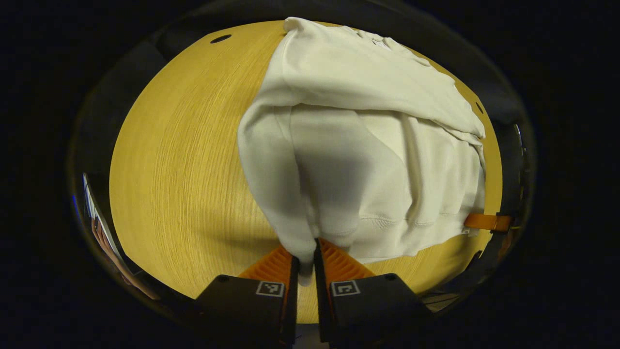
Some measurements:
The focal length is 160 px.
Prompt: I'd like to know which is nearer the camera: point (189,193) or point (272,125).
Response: Point (272,125).

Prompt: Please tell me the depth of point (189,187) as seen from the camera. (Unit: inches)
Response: 6.3 inches.

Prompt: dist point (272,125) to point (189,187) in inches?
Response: 5.7 inches.

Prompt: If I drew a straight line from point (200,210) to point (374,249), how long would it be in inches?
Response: 8.7 inches.

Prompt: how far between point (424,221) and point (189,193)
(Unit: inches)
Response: 12.0 inches.

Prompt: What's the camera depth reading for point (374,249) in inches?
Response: 6.0 inches.

